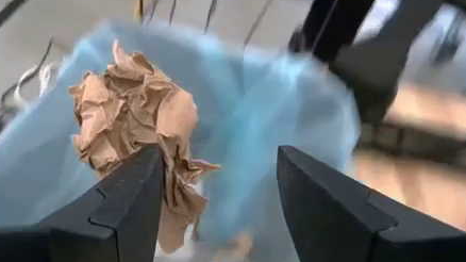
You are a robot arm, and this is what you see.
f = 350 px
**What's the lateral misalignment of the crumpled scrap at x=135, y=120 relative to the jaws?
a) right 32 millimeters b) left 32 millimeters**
b

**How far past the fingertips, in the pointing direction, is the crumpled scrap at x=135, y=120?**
18 millimeters

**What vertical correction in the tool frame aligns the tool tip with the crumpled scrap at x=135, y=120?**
Up 7 millimeters

